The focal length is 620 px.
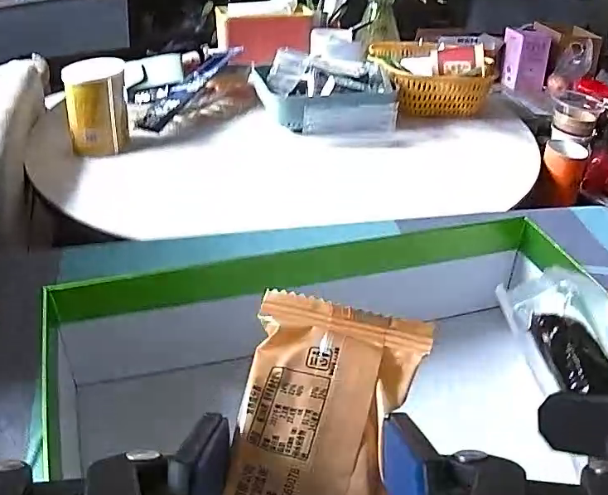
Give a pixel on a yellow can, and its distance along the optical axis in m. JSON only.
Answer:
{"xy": [94, 107], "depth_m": 0.760}

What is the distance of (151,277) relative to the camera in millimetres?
298

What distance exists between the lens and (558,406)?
6.12 inches

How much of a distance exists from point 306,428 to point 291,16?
1.047 metres

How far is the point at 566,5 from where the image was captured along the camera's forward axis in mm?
2518

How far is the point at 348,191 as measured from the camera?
715mm

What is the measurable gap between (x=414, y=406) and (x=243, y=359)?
98 millimetres

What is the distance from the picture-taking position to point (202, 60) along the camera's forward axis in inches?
39.16

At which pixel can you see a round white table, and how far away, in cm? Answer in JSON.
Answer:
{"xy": [285, 169], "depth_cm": 76.1}

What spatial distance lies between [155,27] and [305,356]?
218.7 centimetres

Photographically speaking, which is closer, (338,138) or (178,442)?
(178,442)

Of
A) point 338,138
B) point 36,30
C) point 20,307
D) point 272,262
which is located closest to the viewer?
point 272,262

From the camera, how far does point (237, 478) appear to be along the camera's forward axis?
140mm

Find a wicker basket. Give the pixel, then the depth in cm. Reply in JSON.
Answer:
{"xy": [446, 82], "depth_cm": 89.5}

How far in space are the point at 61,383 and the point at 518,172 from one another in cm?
68.4

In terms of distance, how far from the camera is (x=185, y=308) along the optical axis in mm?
314

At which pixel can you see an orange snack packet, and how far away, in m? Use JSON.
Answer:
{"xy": [322, 443], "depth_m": 0.144}

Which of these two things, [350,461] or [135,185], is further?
[135,185]

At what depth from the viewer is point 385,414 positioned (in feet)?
0.488

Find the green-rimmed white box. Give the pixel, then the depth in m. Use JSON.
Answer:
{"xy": [268, 260], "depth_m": 0.316}

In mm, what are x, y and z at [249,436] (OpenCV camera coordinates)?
(-13, 46, 145)

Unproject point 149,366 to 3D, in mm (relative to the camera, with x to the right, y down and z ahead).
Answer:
(-84, 64, 326)

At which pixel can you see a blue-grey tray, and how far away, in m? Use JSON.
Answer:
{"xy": [326, 94], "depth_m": 0.834}
